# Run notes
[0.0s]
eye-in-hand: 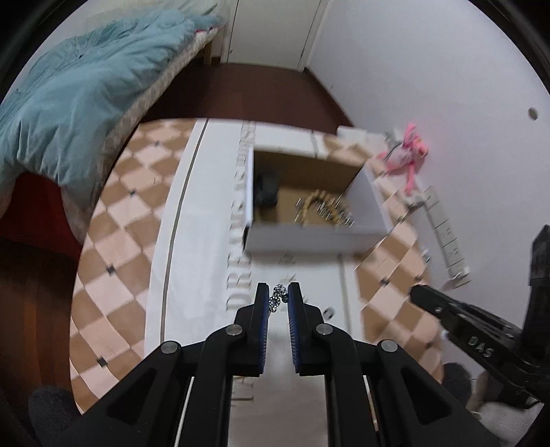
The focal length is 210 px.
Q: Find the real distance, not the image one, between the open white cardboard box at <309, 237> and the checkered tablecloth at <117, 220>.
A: 10.3 in
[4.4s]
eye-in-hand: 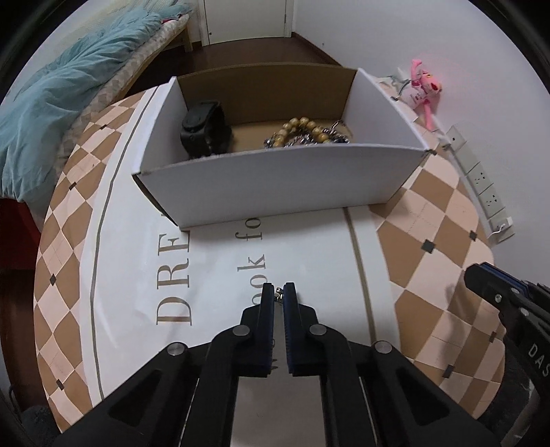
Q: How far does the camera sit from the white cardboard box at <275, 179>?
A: 4.6 in
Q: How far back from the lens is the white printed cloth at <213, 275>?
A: 5.5 in
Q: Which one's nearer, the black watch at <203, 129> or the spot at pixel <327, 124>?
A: the black watch at <203, 129>
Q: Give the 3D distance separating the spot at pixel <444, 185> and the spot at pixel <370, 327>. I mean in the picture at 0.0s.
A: 30.0 in
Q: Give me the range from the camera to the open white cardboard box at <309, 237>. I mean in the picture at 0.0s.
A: 9.2 in
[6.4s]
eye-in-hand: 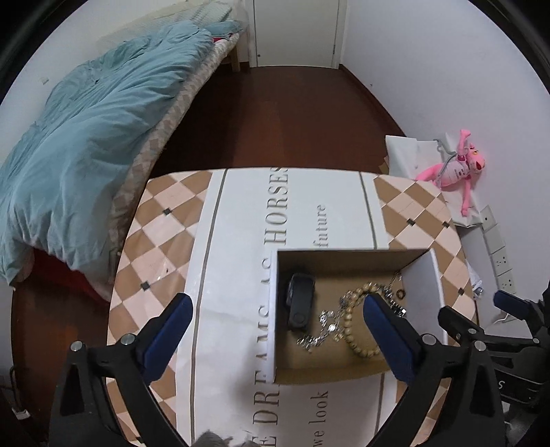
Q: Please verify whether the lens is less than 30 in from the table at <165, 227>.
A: yes
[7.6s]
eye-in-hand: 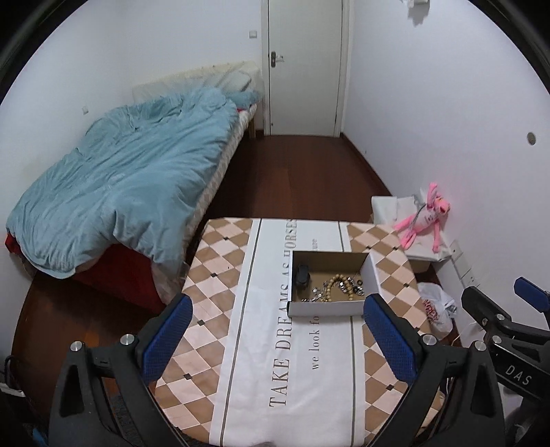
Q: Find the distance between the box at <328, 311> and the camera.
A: 14.9 in
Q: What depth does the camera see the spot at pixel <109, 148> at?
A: 39.5 in
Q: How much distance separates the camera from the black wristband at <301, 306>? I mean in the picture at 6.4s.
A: 7.2 in
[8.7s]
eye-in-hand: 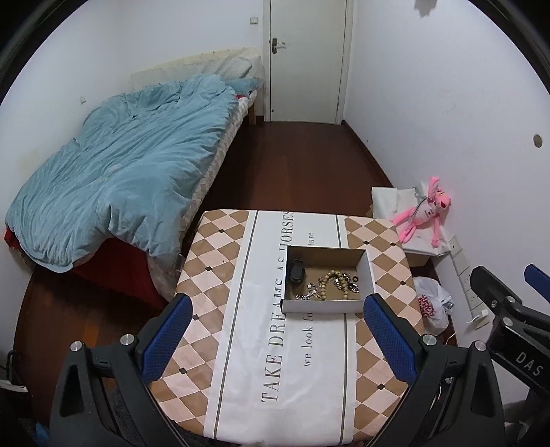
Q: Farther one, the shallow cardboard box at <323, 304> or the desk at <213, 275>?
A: the desk
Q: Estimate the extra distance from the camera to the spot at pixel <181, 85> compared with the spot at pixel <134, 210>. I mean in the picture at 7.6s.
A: 50.5 in
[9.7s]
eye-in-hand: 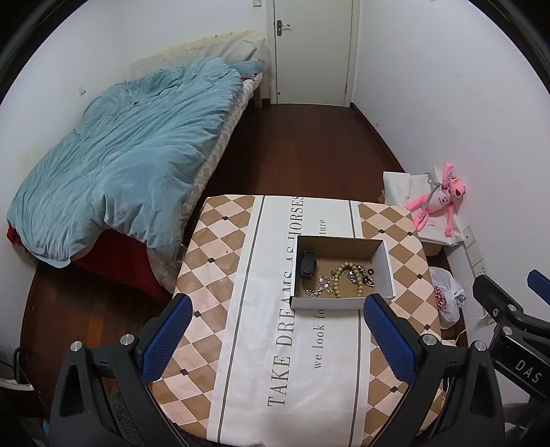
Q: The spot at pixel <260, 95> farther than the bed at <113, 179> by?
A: 60.9 in
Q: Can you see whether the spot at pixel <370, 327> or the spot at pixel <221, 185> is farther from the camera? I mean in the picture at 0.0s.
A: the spot at pixel <221, 185>
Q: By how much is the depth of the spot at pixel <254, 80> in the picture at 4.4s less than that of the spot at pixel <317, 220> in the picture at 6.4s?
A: 5.2 in
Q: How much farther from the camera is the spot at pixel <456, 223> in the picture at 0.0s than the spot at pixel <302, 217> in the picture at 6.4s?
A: 12.3 in
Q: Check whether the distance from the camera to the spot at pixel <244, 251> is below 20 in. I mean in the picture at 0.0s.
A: yes
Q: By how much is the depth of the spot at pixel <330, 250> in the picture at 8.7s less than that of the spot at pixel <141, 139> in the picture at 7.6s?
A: 22.0 in
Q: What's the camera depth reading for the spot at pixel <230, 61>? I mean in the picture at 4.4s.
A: 46.2 in
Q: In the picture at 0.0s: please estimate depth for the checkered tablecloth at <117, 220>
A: 9.3 in
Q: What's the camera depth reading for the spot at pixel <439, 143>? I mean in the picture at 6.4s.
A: 26.4 in
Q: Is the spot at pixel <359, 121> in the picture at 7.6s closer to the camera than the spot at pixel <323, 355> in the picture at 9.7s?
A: no
